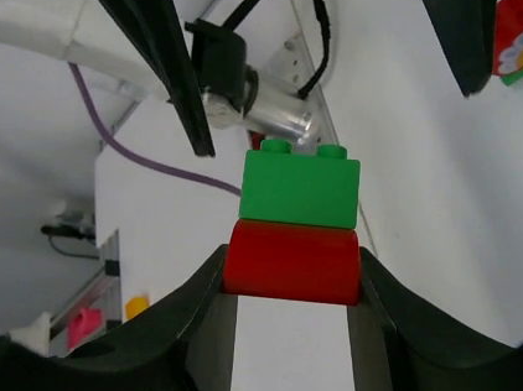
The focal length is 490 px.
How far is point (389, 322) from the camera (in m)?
0.087
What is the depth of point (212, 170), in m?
0.683
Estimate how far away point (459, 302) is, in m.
0.383
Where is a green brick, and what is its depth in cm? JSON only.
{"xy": [290, 188], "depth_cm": 13.0}
